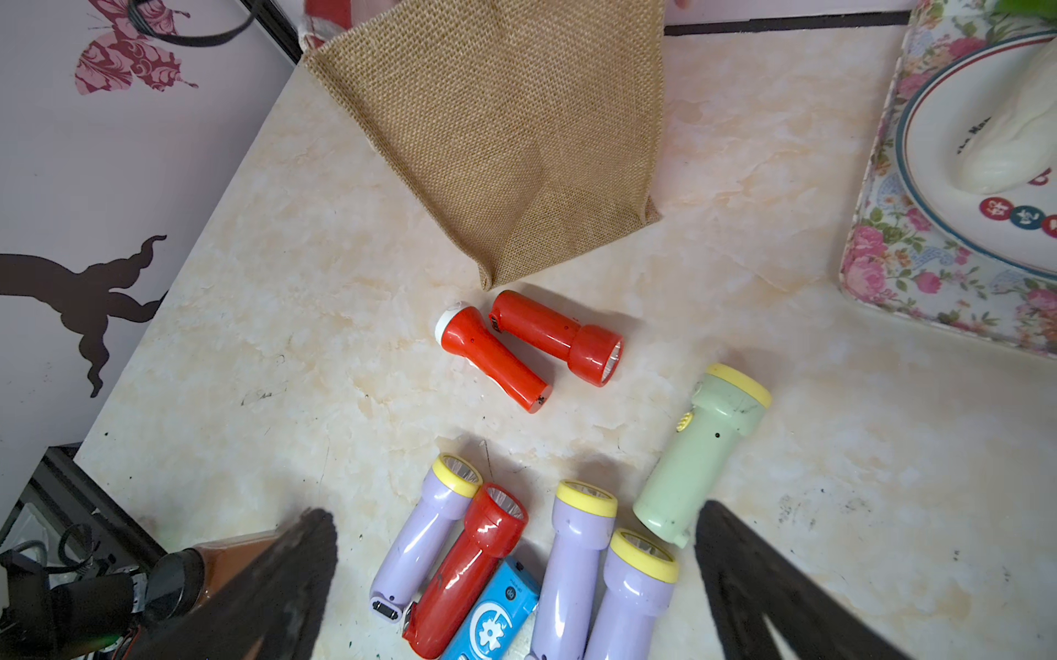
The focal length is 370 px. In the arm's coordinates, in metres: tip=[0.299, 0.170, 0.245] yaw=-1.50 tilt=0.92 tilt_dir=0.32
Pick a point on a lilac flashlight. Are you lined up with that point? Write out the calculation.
Lilac flashlight: pixel (453, 479)
Spot straight below the gripper: (600, 506)
Offset right in the image ≈ -0.115 m
Offset up in the image ≈ 0.016 m
Image right, in the arm's axes = (cos(yaw), sin(yaw)) = (cos(-1.50), sin(-1.50)) = (0.071, -0.997)
Image up, in the arm's axes = (-sin(yaw), cos(yaw)) = (0.997, 0.071)
Move = offset right × image right + offset up × image up = -0.115 × (0.071, -0.997) + 0.016 × (0.997, 0.071) = (0.008, 0.116) m
Target = tip + move = (0.299, 0.170) + (0.008, 0.116) = (0.307, 0.286) m
Distance to move = √(0.008² + 0.116²) = 0.116 m
Lined up (within 0.02 m)? 0.116 ≥ 0.02, so no
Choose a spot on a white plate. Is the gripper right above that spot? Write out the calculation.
White plate: pixel (933, 111)
Spot straight below the gripper: (600, 506)
Offset right in the image ≈ 0.287 m
Offset up in the image ≈ 0.273 m
Image right, in the arm's axes = (cos(yaw), sin(yaw)) = (cos(-1.50), sin(-1.50)) = (0.071, -0.997)
Image up, in the arm's axes = (-sin(yaw), cos(yaw)) = (0.997, 0.071)
Move = offset right × image right + offset up × image up = 0.287 × (0.071, -0.997) + 0.273 × (0.997, 0.071) = (0.293, -0.267) m
Target = tip + move = (0.299, 0.170) + (0.293, -0.267) = (0.592, -0.097) m
Distance to move = √(0.293² + (-0.267)²) = 0.396 m
Lined up (within 0.02 m)? 0.396 ≥ 0.02, so no
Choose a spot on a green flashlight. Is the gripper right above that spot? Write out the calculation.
Green flashlight: pixel (732, 400)
Spot straight below the gripper: (600, 506)
Offset right in the image ≈ 0.097 m
Offset up in the image ≈ 0.064 m
Image right, in the arm's axes = (cos(yaw), sin(yaw)) = (cos(-1.50), sin(-1.50)) = (0.071, -0.997)
Image up, in the arm's axes = (-sin(yaw), cos(yaw)) = (0.997, 0.071)
Move = offset right × image right + offset up × image up = 0.097 × (0.071, -0.997) + 0.064 × (0.997, 0.071) = (0.071, -0.092) m
Target = tip + move = (0.299, 0.170) + (0.071, -0.092) = (0.370, 0.078) m
Distance to move = √(0.071² + (-0.092)²) = 0.116 m
Lined up (within 0.02 m)? 0.116 ≥ 0.02, so no
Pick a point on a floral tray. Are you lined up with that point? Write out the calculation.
Floral tray: pixel (911, 273)
Spot straight below the gripper: (600, 506)
Offset right in the image ≈ 0.246 m
Offset up in the image ≈ 0.154 m
Image right, in the arm's axes = (cos(yaw), sin(yaw)) = (cos(-1.50), sin(-1.50)) = (0.071, -0.997)
Image up, in the arm's axes = (-sin(yaw), cos(yaw)) = (0.997, 0.071)
Move = offset right × image right + offset up × image up = 0.246 × (0.071, -0.997) + 0.154 × (0.997, 0.071) = (0.171, -0.234) m
Target = tip + move = (0.299, 0.170) + (0.171, -0.234) = (0.470, -0.064) m
Distance to move = √(0.171² + (-0.234)²) = 0.290 m
Lined up (within 0.02 m)? 0.290 ≥ 0.02, so no
